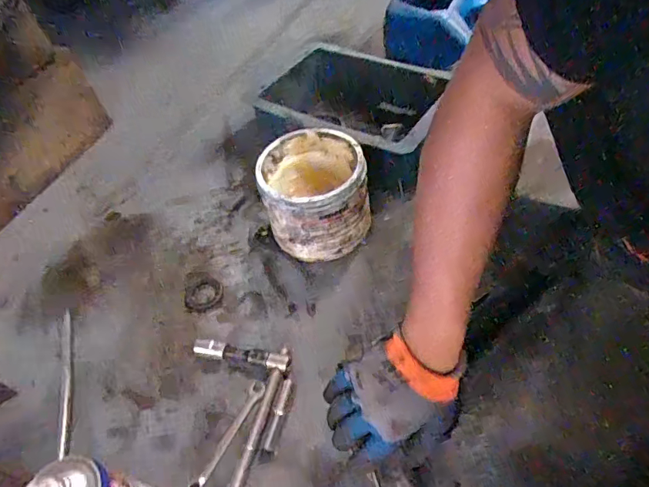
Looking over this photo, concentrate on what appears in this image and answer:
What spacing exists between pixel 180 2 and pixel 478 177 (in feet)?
1.449

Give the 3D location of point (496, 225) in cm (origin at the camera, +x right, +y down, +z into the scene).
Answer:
(25.0, -2.6, 65.7)

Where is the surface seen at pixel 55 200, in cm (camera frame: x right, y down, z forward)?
(-52.4, -8.3, 90.6)

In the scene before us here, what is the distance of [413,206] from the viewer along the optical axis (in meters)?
0.658

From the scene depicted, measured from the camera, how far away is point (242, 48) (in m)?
0.719

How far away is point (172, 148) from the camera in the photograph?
0.945 metres

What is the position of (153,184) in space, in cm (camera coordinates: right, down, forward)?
(-33.2, -11.5, 90.1)

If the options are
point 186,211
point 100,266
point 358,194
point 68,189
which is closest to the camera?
point 358,194

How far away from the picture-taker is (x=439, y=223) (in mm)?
670

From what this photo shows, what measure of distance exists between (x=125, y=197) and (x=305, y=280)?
460 mm

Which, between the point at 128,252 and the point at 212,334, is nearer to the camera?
the point at 212,334

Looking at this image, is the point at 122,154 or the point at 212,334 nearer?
the point at 212,334

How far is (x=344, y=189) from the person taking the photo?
23.52 inches

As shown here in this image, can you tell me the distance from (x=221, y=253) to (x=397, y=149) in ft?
1.045

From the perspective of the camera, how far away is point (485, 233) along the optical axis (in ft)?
2.175

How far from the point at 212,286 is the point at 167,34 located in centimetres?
35.1

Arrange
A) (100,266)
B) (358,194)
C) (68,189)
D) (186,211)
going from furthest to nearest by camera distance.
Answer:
(68,189) → (186,211) → (100,266) → (358,194)

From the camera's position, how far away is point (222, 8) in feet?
1.861

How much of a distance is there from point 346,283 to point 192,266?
0.786 feet

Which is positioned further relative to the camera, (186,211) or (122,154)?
(122,154)

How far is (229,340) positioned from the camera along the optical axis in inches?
25.67

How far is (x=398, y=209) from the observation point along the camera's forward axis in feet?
2.146

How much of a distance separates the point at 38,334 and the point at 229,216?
1.085 feet
